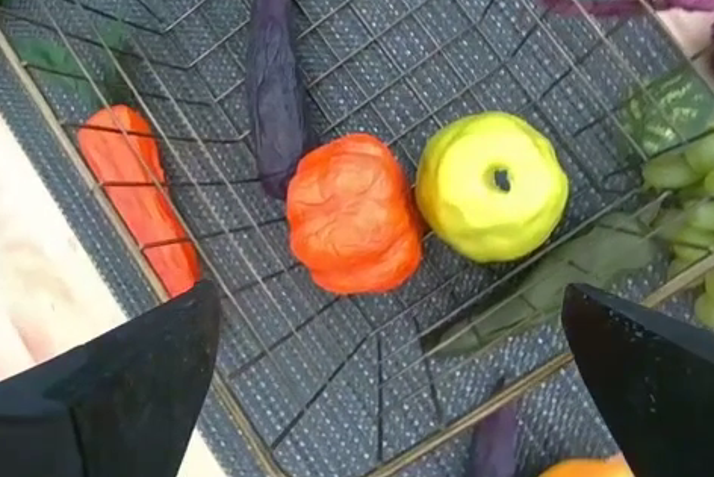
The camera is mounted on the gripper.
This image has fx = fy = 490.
Locate the dark purple eggplant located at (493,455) relative to the gripper fingertips. Express the answer as x, y, z in m on the camera axes x right, y down, z forward.
Answer:
(0.065, 0.108, 0.149)
